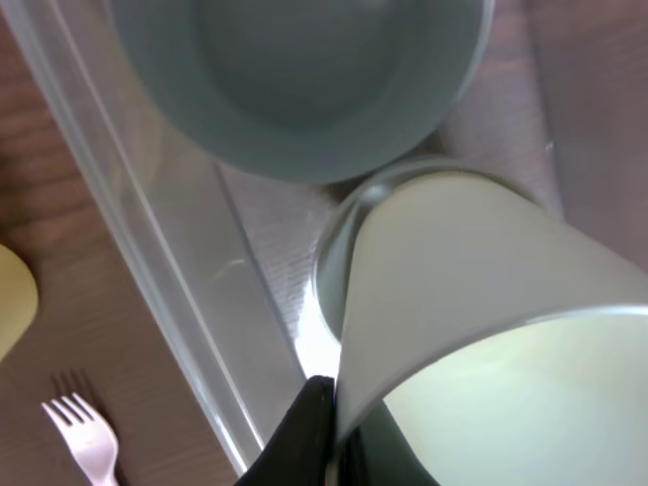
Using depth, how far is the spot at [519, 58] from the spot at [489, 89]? Approx. 2.0 cm
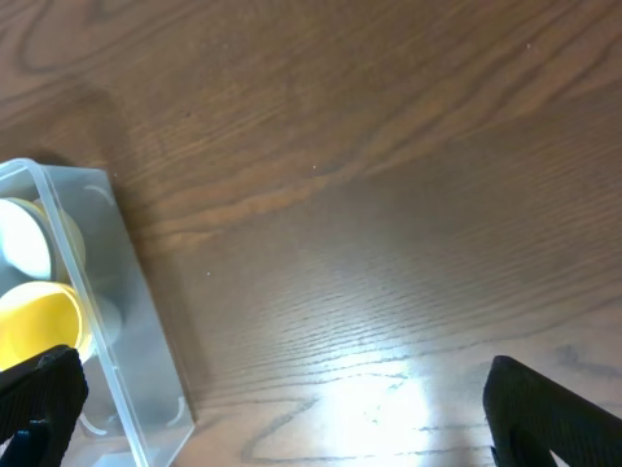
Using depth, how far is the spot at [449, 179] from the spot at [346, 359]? Approx. 18.1 cm
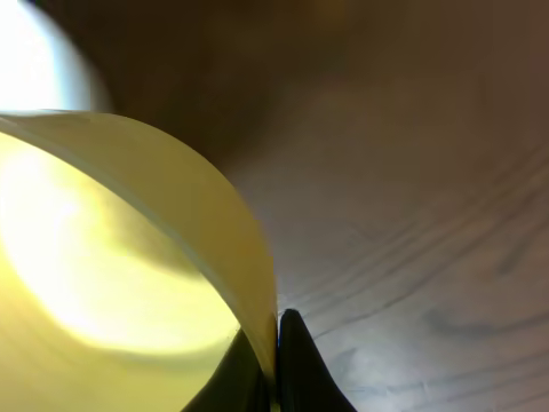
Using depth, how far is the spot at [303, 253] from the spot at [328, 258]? Approx. 1.6 cm
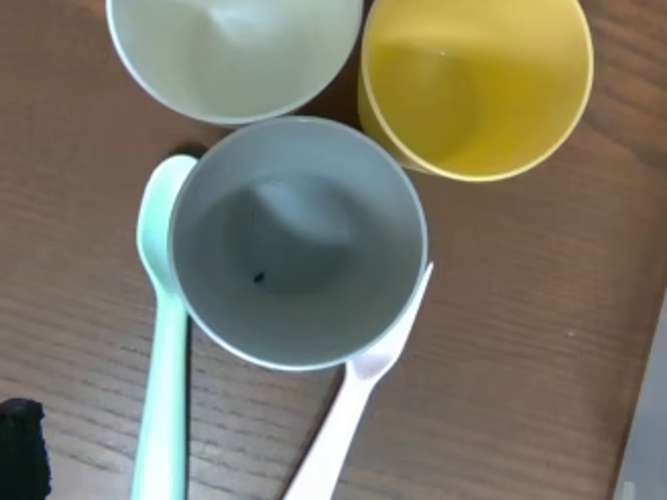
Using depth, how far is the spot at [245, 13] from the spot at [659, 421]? Approx. 24.2 cm
